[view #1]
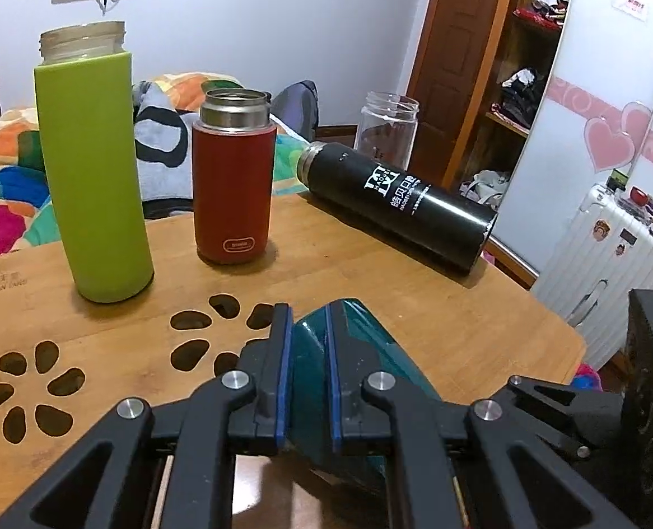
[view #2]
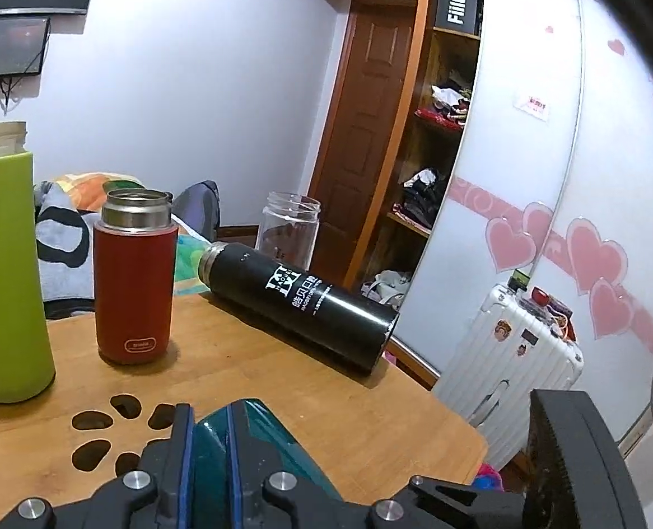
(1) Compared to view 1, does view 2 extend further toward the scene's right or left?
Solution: right
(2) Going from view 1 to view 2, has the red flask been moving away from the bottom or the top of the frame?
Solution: the top
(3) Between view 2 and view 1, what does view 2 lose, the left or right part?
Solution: left
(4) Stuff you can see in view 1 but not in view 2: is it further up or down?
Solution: down
